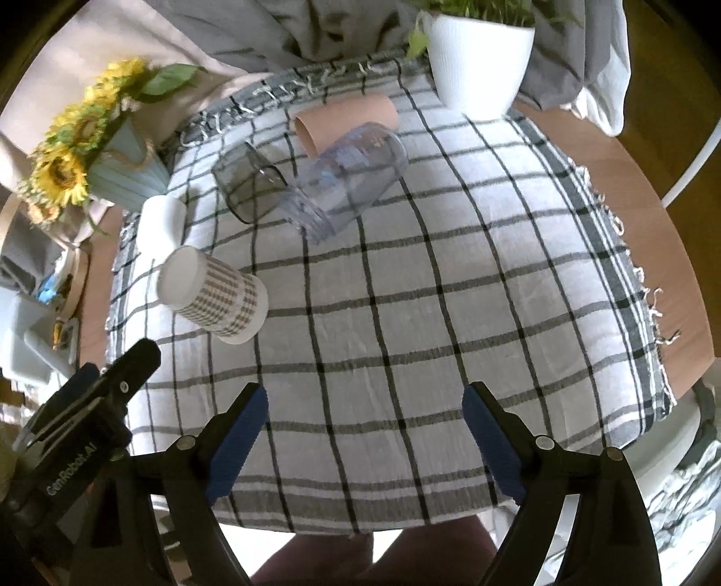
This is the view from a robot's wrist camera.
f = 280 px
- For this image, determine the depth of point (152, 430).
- 24.1 cm
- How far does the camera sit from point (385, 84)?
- 33.7 cm
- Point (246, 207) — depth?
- 30.1 cm
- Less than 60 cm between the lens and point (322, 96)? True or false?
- true
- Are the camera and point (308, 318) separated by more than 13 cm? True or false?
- true
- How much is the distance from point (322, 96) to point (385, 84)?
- 10.2 cm
